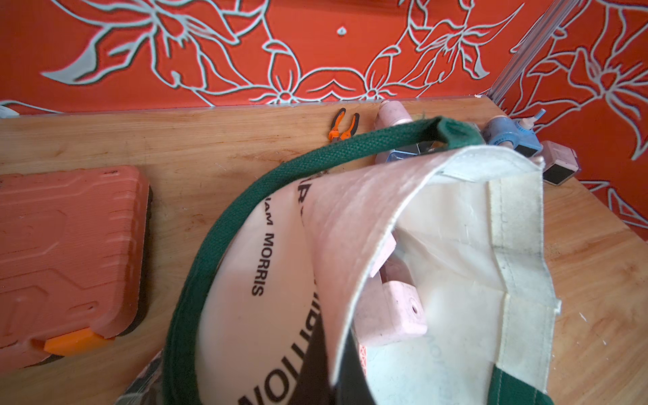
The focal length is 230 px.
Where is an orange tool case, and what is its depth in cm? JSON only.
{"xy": [73, 217], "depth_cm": 24.6}
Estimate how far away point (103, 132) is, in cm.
38.7
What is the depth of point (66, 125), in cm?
38.3
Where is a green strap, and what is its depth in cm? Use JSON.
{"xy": [358, 144], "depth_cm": 13.2}
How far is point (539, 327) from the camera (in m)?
0.18
